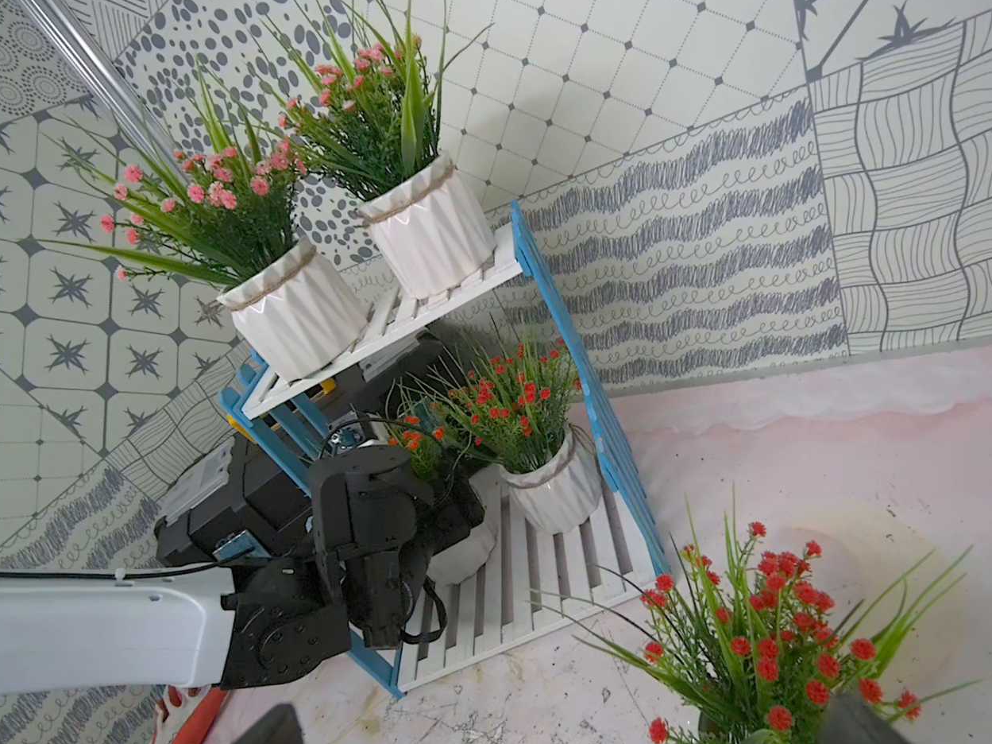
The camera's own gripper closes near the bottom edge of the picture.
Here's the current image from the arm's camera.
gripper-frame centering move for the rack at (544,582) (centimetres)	1.4 to the left and 27.3 down
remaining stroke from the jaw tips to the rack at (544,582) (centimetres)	34.1
